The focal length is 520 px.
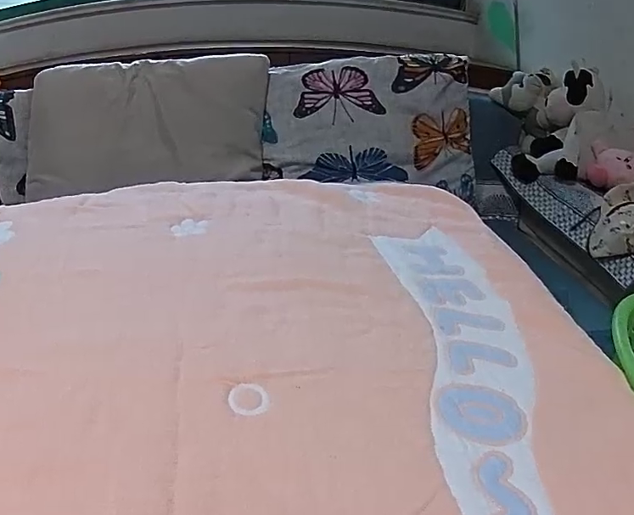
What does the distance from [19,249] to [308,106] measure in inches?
34.47

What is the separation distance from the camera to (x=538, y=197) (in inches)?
52.38

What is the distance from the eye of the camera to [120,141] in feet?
3.79

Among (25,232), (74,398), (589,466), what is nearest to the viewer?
(589,466)

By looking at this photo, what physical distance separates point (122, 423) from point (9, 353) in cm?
13.1

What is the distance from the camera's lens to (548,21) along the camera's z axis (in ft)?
4.83

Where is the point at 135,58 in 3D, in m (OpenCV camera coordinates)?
(-0.639, -0.758, 1.736)

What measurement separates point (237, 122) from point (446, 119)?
1.731 feet

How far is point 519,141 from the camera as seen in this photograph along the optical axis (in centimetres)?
147.5

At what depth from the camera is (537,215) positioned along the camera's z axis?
4.371 feet

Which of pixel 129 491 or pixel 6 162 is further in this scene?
pixel 6 162

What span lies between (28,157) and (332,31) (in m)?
1.27

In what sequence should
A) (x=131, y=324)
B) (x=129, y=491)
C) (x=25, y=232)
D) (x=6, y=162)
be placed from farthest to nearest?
(x=6, y=162) > (x=25, y=232) > (x=131, y=324) > (x=129, y=491)

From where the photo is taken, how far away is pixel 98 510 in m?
0.22

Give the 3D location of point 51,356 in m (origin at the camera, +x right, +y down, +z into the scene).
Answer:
(-0.188, 0.062, 0.331)

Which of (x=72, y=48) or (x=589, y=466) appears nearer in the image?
(x=589, y=466)

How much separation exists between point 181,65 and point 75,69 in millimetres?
273

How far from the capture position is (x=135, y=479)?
24.1cm

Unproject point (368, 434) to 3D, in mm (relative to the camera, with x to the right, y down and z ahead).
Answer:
(30, 99, 282)

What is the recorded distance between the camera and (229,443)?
27.0cm

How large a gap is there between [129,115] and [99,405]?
101.8 cm

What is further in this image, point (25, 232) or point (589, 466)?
point (25, 232)

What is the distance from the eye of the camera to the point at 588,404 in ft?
1.04
